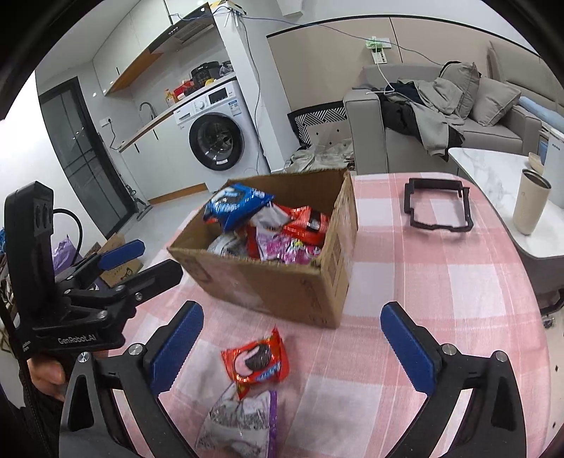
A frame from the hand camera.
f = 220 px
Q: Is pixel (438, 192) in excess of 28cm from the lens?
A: yes
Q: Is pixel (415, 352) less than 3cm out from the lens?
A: no
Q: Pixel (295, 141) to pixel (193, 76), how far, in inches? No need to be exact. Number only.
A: 48
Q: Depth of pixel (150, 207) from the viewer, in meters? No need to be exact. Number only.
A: 2.42
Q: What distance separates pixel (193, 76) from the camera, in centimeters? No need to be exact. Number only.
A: 138
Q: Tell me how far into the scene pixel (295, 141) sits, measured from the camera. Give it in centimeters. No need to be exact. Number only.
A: 190
